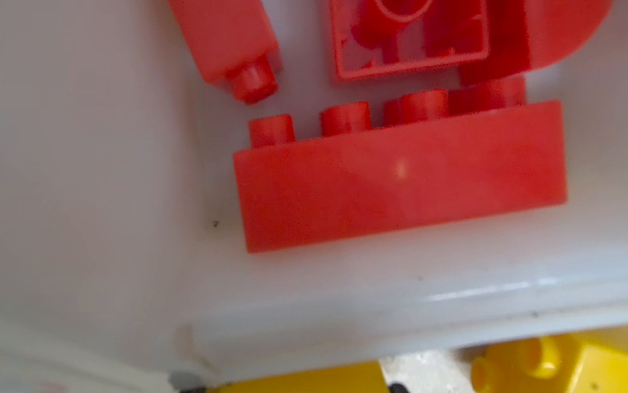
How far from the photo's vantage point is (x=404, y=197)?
7.4 cm

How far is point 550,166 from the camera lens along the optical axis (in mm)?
74

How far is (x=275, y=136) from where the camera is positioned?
80 millimetres

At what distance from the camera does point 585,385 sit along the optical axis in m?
0.085

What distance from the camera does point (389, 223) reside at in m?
0.074

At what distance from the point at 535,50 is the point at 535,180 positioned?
2.4 centimetres

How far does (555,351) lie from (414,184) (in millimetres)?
49

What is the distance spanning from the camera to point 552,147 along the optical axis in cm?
7.4

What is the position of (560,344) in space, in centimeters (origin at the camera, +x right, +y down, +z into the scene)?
(5.3, 3.0, 8.6)

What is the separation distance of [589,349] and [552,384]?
0.011 m

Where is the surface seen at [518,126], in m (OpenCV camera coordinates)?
(0.038, -0.012, 0.073)

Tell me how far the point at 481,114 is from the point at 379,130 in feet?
0.063

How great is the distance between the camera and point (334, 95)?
100 millimetres

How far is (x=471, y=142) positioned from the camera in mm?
73

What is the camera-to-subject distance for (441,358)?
0.382ft

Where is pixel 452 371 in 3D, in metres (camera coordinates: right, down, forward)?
(0.040, 0.048, 0.117)

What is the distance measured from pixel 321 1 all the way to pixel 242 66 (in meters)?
0.034
